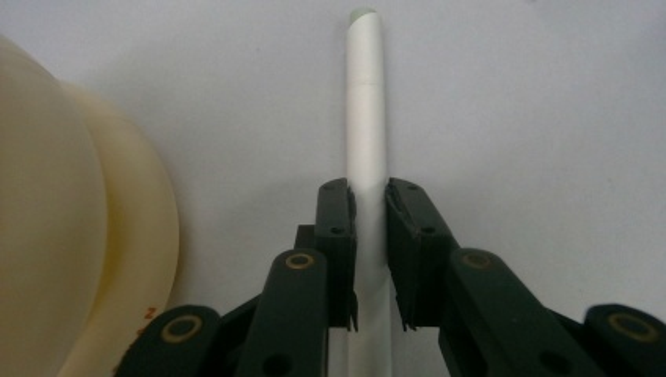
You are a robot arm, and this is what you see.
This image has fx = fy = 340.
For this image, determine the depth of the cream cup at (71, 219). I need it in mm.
About 60 millimetres
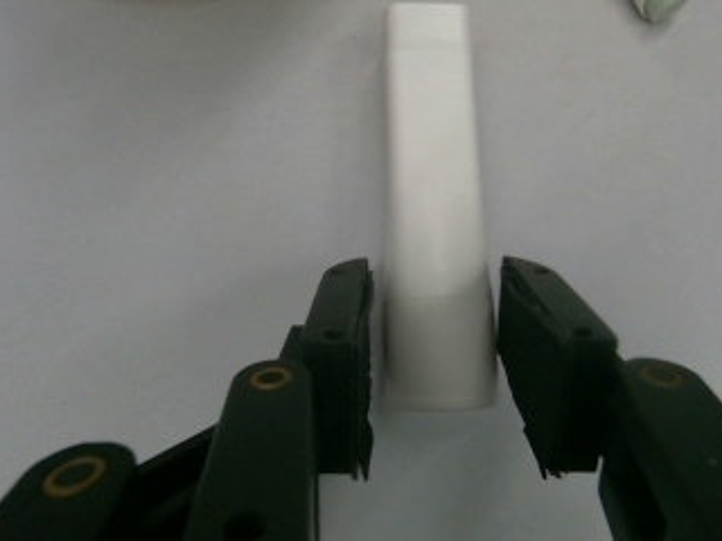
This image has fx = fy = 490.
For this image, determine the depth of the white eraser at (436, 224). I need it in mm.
About 100 millimetres
